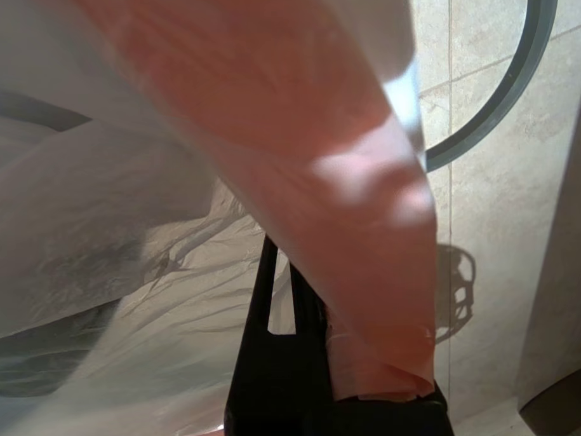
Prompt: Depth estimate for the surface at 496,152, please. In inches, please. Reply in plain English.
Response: The camera is separated from the surface at 496,152 by 19.6 inches.

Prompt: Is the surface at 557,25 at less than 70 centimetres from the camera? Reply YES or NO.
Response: YES

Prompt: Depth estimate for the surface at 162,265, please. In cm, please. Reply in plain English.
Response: Relative to the camera, the surface at 162,265 sits at a depth of 41.6 centimetres.

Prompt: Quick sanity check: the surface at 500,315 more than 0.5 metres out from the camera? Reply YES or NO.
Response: YES

